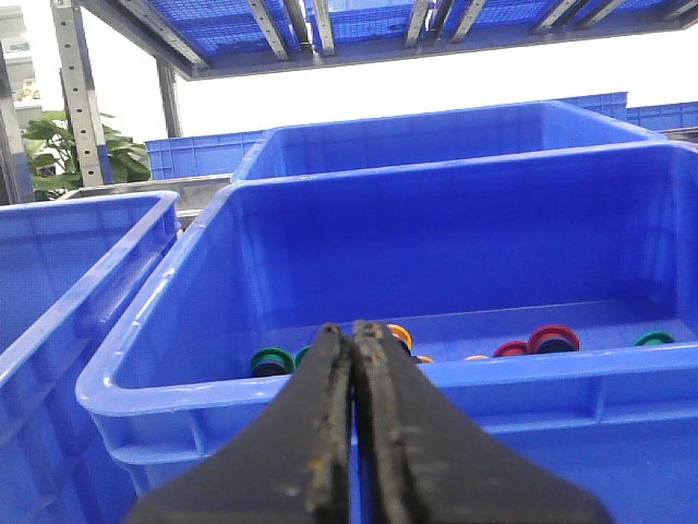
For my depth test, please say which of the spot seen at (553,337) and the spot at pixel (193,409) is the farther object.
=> the spot seen at (553,337)
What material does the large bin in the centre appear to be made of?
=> It appears to be plastic.
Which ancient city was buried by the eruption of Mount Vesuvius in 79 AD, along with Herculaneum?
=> The ancient city of Pompeii was buried by that eruption.
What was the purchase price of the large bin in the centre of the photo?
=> The photo cannot show that.
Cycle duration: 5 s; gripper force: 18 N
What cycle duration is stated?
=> 5 s
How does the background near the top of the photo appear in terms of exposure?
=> Very bright and overexposed.
